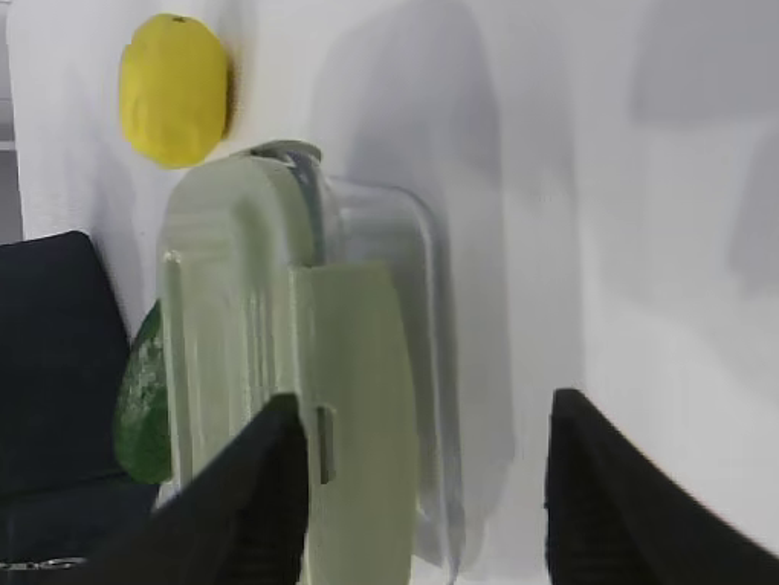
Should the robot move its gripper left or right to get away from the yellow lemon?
Right.

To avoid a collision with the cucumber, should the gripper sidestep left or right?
Right.

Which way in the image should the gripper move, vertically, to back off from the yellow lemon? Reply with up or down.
Down.

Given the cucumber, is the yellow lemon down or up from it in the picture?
Up.

